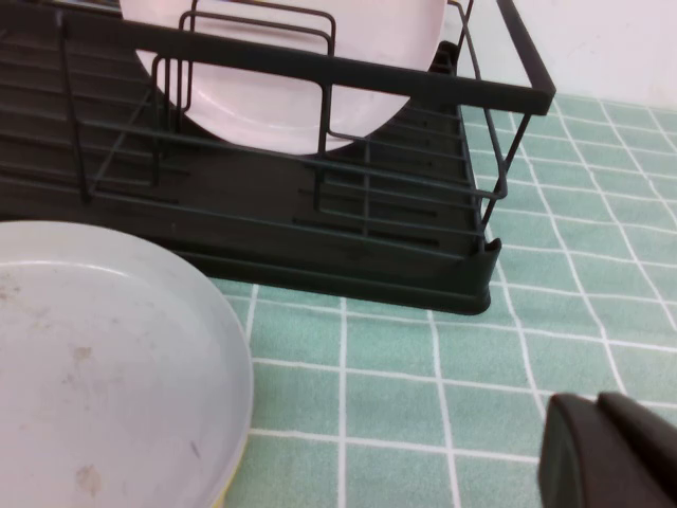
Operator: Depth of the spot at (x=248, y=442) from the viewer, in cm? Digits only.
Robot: 27.3
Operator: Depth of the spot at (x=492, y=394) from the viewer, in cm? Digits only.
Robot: 31.1
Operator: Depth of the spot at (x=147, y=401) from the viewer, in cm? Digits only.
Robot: 27.5
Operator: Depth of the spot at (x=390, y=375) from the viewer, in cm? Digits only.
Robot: 31.0
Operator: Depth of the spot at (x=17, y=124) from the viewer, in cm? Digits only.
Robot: 40.5
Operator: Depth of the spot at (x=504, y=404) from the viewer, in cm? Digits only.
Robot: 30.8
